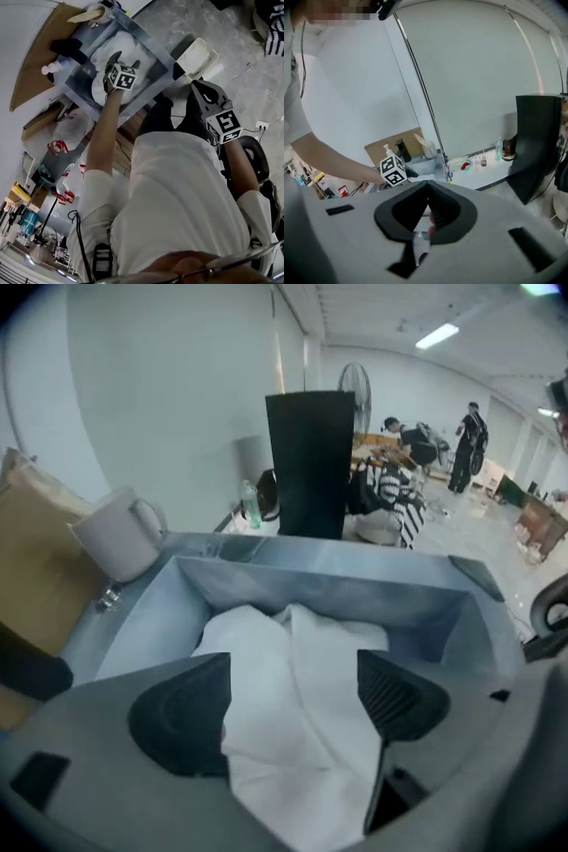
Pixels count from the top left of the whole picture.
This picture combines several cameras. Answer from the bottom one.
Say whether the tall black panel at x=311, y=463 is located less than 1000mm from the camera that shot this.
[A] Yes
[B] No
A

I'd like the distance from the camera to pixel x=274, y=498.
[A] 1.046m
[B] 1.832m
A

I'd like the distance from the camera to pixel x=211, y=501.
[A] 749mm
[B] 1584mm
A

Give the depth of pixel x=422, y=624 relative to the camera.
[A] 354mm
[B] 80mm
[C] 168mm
C

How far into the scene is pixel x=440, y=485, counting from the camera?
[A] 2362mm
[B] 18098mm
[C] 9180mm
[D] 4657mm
A

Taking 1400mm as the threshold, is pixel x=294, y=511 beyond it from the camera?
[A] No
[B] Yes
A

